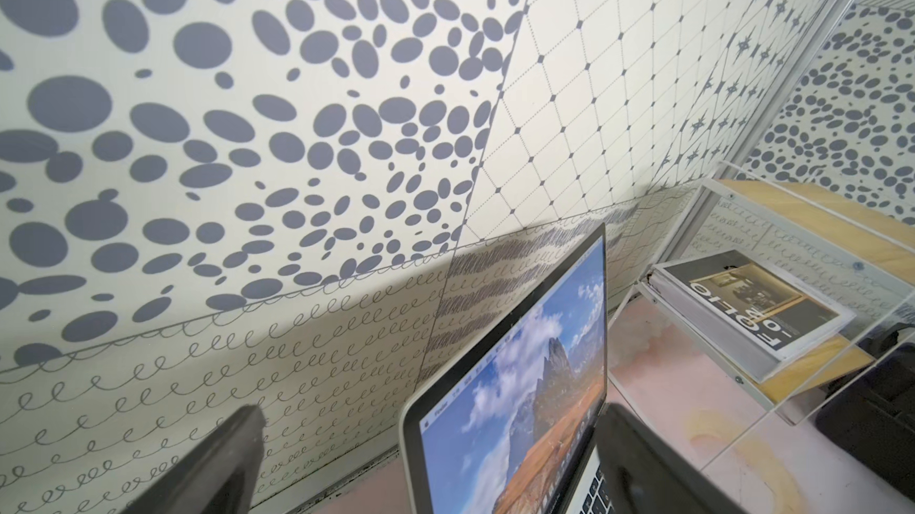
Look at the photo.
1. Approach-axis distance from fingertips to the laptop lid at column 495, row 427, please. Use meters.
0.078 m.
2. How far across, left or right, is the laptop lid at column 495, row 427 from the jaws, in meters?
Right: 0.040 m.
3. Gripper frame: the laptop lid at column 495, row 427's up/down offset from the tool axis, in meters?
Down: 0.114 m.
